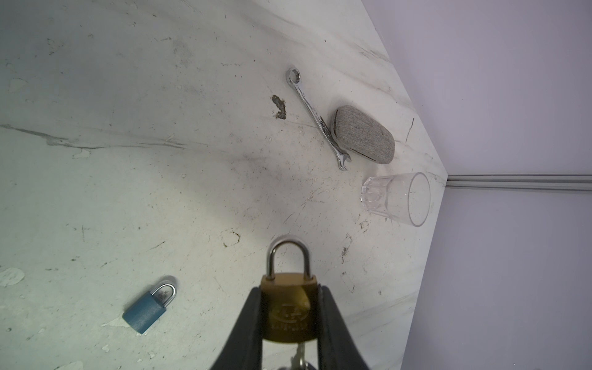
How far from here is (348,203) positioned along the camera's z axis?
14.61 inches

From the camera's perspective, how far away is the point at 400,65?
0.456 metres

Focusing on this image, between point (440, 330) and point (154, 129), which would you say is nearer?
point (154, 129)

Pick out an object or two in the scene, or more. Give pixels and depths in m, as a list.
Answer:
- brass padlock [290,309]: 0.077 m
- grey case [363,134]: 0.332 m
- wrench [315,116]: 0.315 m
- silver key [299,352]: 0.060 m

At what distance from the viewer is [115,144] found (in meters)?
0.183

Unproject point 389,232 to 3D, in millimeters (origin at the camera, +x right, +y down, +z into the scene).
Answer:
(217, 103, 458)

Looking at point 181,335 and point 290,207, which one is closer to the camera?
point 181,335

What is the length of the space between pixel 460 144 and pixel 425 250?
28.6 centimetres

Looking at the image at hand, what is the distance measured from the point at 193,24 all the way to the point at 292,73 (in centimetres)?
12.8

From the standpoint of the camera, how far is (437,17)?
36.6 cm

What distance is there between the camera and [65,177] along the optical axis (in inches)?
6.50

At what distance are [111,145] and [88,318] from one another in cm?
13.8

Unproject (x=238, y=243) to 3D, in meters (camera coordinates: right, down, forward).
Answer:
(-0.063, 0.069, 0.251)

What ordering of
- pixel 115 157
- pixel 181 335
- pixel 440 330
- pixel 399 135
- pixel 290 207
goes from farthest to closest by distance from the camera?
1. pixel 440 330
2. pixel 399 135
3. pixel 290 207
4. pixel 181 335
5. pixel 115 157

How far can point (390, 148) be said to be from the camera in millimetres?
385

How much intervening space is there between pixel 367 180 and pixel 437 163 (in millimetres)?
355

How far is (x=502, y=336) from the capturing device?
465mm

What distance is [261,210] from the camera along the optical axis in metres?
0.269
